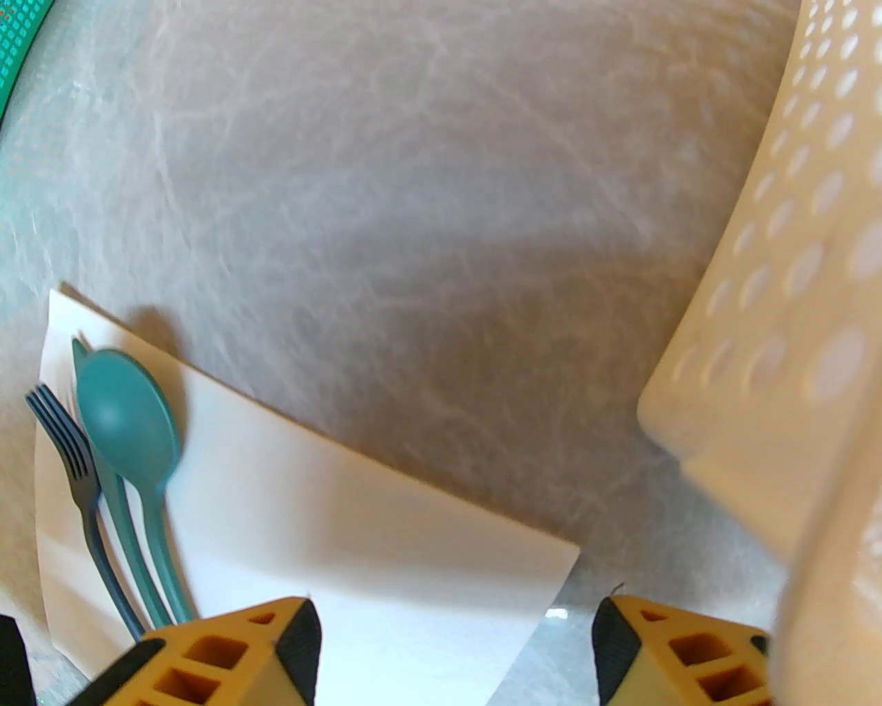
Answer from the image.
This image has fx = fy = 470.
- If the gripper pulled the fork at (72,445) sideways toward itself, which way would the fork at (72,445) slide, left or right, from the camera's view?
- right
- During a left-to-right gripper sweep in the camera's view, is the spoon at (129,427) reached before or after the gripper's present spot?
- before
- Would pushing the fork at (72,445) toward the gripper mean moving it leftward in the camera's view?
- no
